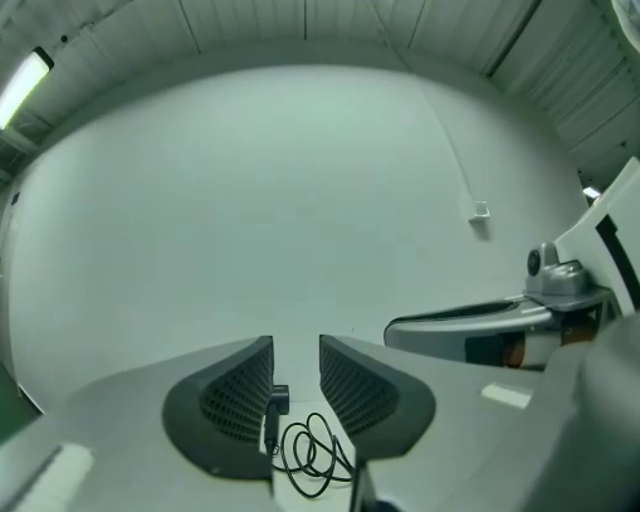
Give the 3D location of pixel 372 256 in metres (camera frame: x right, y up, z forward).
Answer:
(0.160, -0.001, 0.570)

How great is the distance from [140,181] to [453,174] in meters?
1.291

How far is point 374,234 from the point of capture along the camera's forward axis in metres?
0.582

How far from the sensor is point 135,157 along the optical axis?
1.818 feet

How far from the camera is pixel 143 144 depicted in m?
0.570

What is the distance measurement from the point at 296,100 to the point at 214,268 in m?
0.768

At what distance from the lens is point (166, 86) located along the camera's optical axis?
648 millimetres

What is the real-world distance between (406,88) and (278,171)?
866mm

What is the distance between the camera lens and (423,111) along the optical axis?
0.728 metres

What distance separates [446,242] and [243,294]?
68.3 cm

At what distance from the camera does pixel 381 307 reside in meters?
0.546

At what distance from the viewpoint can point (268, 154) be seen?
602mm

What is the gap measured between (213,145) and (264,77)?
1.625 feet

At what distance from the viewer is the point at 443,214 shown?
62.2cm

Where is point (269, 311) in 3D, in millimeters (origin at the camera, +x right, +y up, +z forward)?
(-139, -159, 515)

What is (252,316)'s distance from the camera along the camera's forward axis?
0.507m

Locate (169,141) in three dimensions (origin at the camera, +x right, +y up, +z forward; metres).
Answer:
(-0.644, 0.496, 0.581)

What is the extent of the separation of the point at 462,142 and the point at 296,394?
120.7 centimetres

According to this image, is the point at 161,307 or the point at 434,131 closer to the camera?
the point at 161,307

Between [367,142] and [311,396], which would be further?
[367,142]

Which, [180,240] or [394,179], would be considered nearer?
[180,240]
